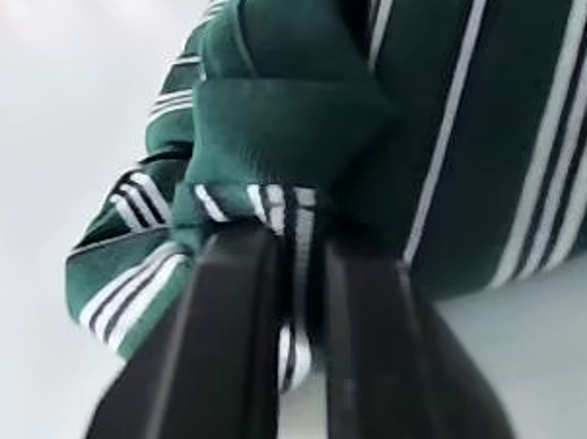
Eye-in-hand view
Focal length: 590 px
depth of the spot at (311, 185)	9.3 cm
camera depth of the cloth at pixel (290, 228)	9.2 cm
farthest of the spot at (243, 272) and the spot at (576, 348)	The spot at (576, 348)
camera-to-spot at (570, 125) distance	9.9 cm
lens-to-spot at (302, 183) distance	9.2 cm
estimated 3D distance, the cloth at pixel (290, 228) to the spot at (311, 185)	0.8 cm
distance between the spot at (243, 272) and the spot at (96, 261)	5.9 cm
